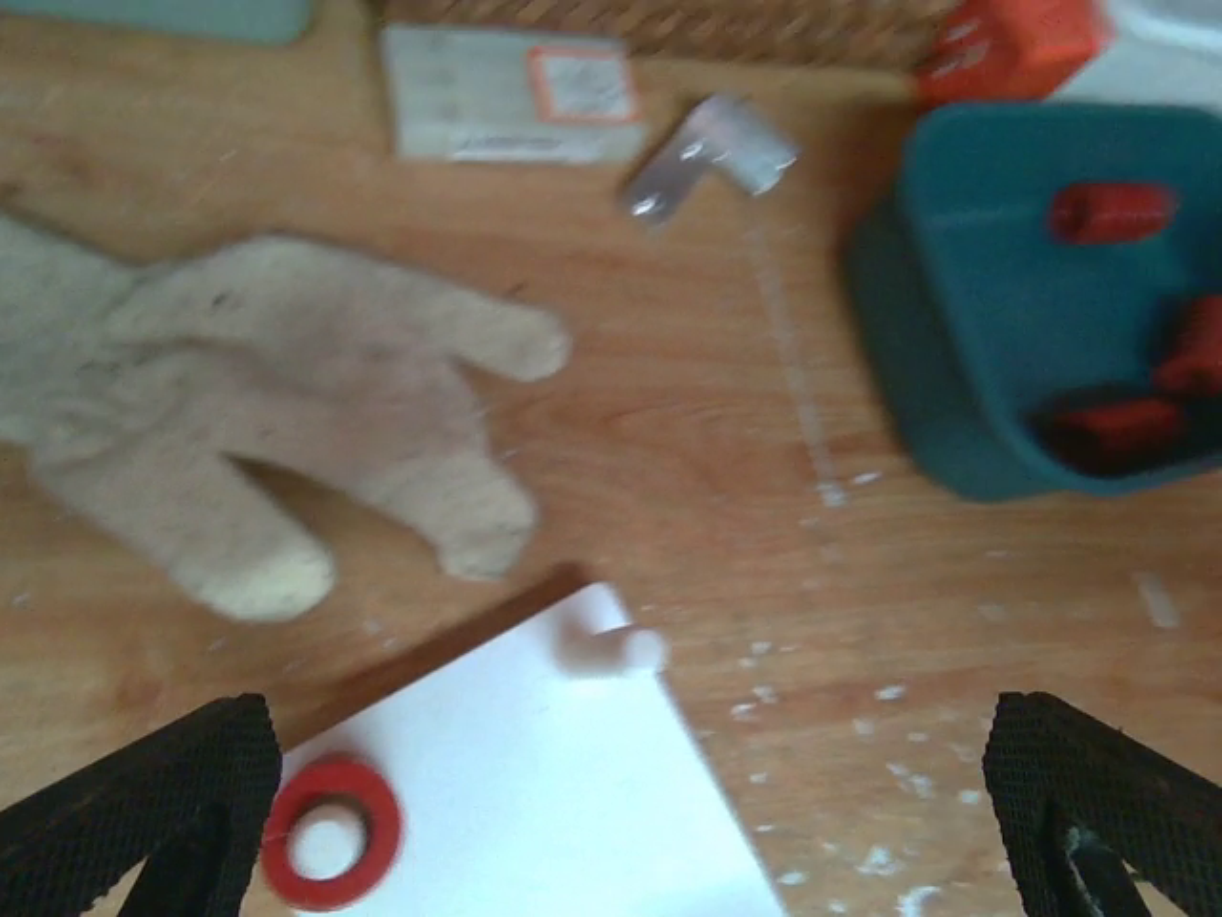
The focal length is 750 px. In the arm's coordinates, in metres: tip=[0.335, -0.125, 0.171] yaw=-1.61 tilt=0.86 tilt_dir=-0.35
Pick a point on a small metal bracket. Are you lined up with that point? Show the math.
Small metal bracket: pixel (722, 134)
Spot straight below the gripper: (476, 741)
Error right in the picture: about 0.087 m
Error up in the picture: about 0.244 m
Picture right, in the arm's axes = (cos(yaw), sin(yaw)) = (cos(-1.61), sin(-1.61)) = (-0.039, -0.999)
Picture up, in the arm's axes = (-sin(yaw), cos(yaw)) = (0.999, -0.039)
Move = error right * picture right + error up * picture up = 0.087 * (-0.039, -0.999) + 0.244 * (0.999, -0.039) = (0.240, -0.096) m
Target = tip + move = (0.335, -0.125) + (0.240, -0.096) = (0.575, -0.221) m
Length of the move = sqrt(0.240^2 + (-0.096)^2) = 0.258 m
Lined up (within 0.02 m)? 0.258 >= 0.02, so no
